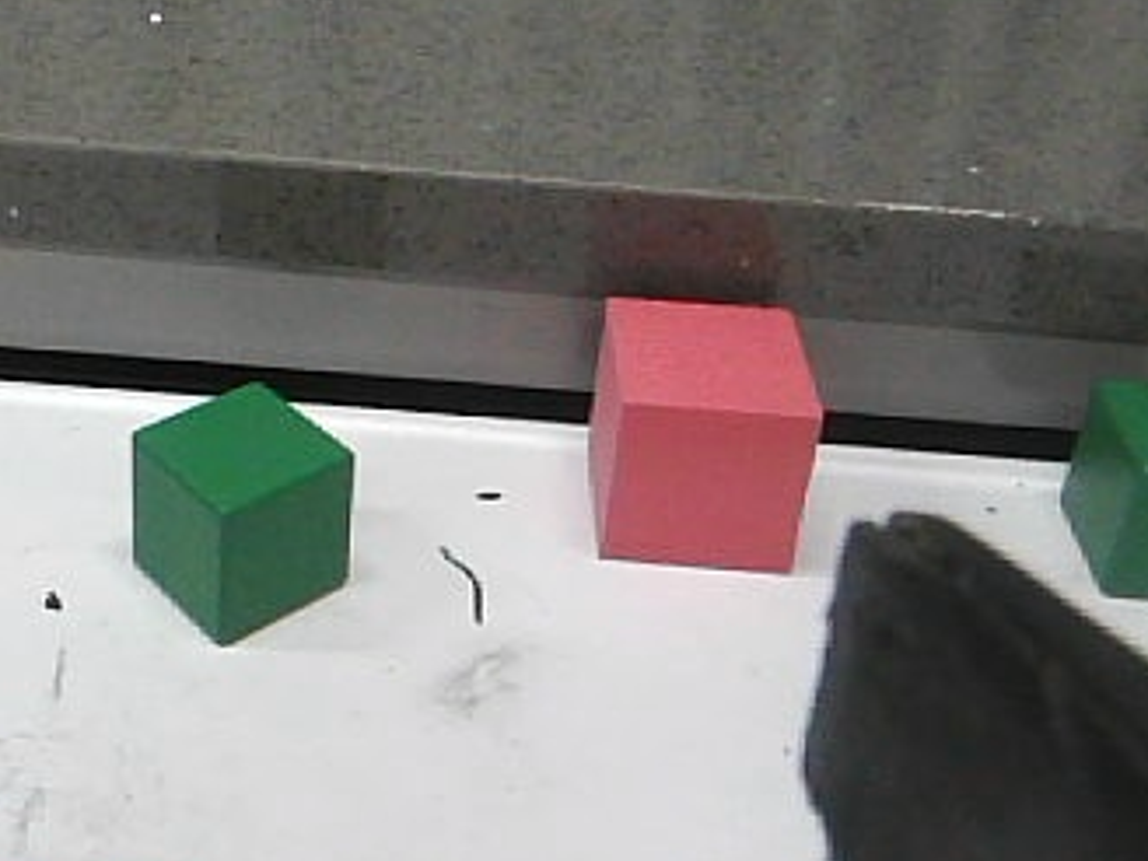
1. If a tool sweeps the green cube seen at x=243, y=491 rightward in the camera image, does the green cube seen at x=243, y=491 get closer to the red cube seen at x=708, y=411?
yes
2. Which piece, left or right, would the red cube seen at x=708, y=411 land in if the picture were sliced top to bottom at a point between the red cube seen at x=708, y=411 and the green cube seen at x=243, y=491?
right
